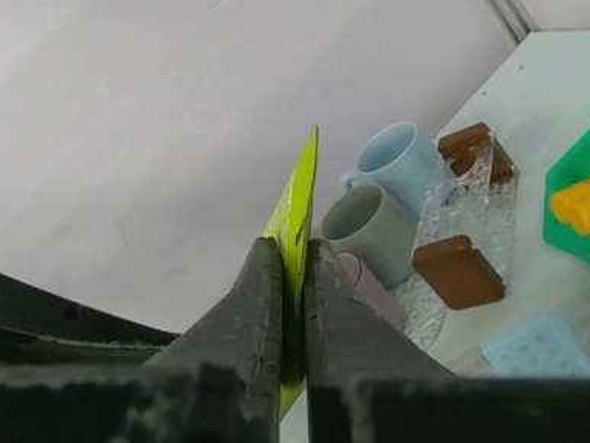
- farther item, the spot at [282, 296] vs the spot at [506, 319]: the spot at [506, 319]
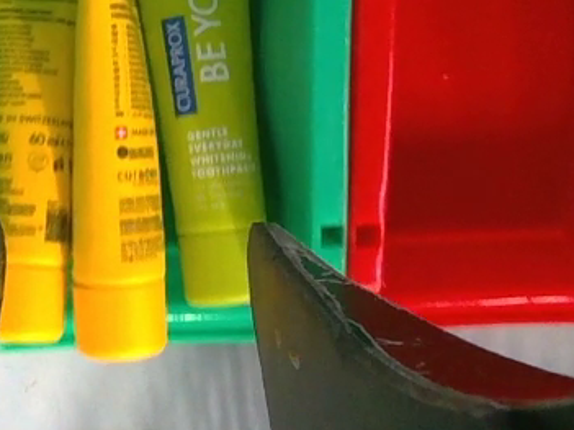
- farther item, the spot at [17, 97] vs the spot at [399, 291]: the spot at [399, 291]
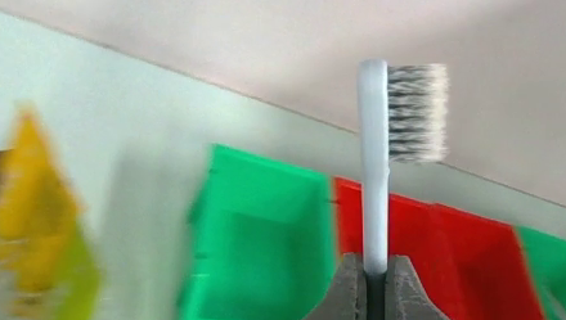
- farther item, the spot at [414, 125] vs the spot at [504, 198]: the spot at [504, 198]
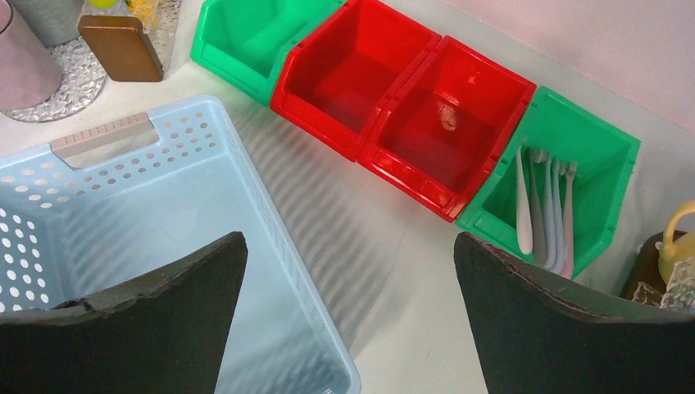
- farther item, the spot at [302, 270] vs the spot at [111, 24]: the spot at [111, 24]
